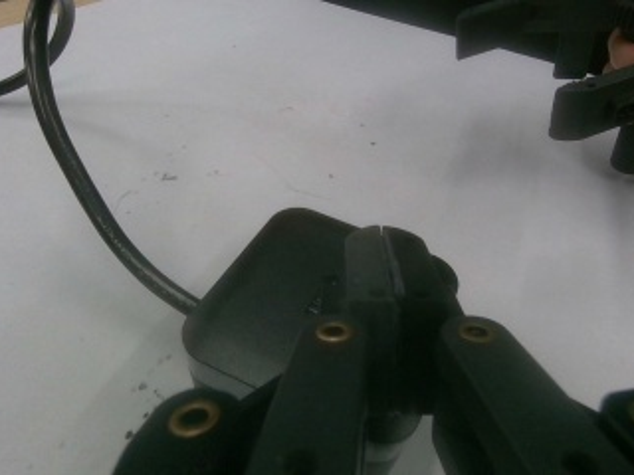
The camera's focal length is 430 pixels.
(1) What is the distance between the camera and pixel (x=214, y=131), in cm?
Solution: 26.6 cm.
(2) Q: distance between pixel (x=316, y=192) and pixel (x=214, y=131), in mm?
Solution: 81 mm.
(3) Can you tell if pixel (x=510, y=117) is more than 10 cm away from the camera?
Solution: Yes.
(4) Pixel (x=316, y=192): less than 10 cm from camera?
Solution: No.
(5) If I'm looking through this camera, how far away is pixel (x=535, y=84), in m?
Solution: 0.366 m.
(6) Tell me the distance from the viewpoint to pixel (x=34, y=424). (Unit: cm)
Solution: 14.0 cm.
